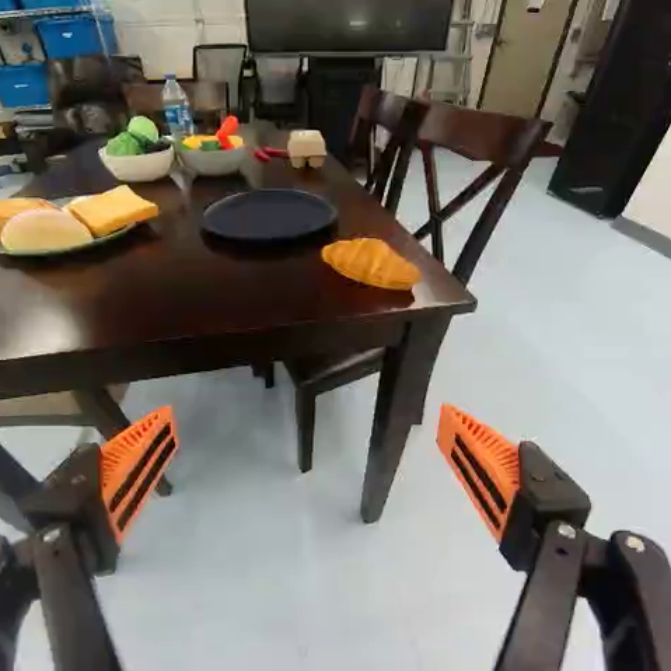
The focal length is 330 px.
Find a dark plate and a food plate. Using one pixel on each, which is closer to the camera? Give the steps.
Dark plate: at (269, 217), depth ≈ 62.3 cm
Food plate: at (58, 250), depth ≈ 50.2 cm
Depths: 50.2 < 62.3
Closer: food plate
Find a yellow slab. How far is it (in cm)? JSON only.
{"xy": [112, 208], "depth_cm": 56.9}
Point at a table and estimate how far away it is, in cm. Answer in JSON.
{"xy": [139, 299], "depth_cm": 43.0}
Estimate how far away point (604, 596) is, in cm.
10.0
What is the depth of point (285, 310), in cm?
40.9
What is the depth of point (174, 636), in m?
0.703
